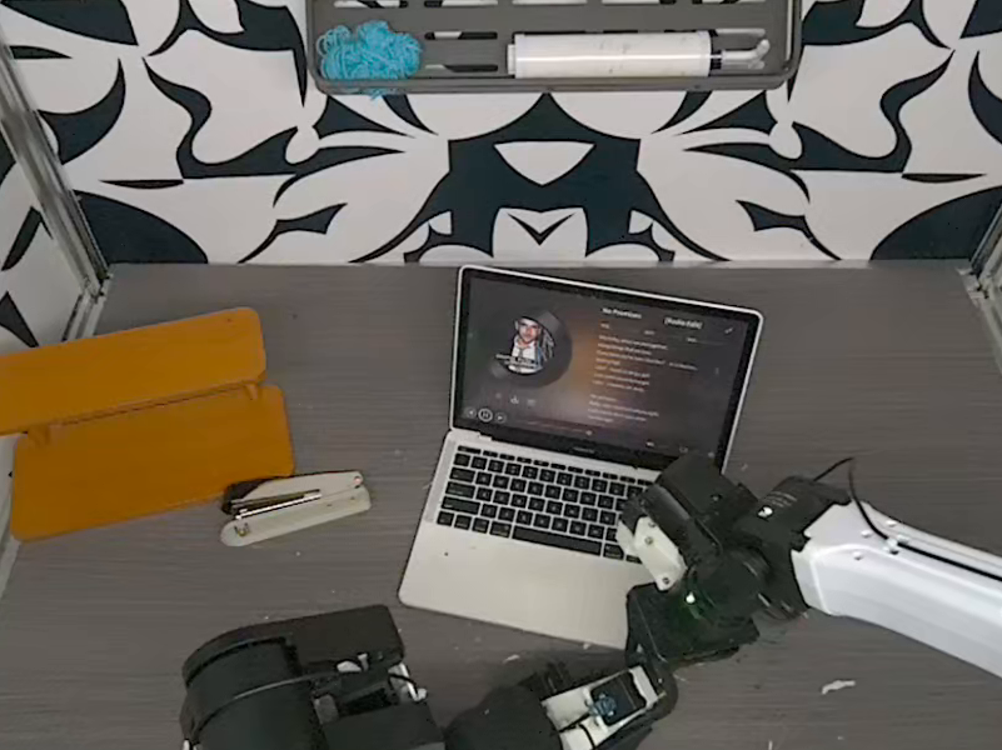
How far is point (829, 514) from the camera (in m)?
0.619
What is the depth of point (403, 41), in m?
0.923
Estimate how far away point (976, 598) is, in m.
0.518
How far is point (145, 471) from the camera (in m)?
1.015
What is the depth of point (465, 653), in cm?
90.6
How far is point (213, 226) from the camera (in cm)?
120.8
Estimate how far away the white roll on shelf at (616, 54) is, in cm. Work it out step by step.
Edge pixels: (509, 54), (723, 54)
Physical size ≈ 20.5 cm
Size in pixels = 723 - 509 = 214 px
Focal length ≈ 950 px
Distance = focal length × physical size / size in pixels = 950 × 20.5 / 214 = 91.0 cm
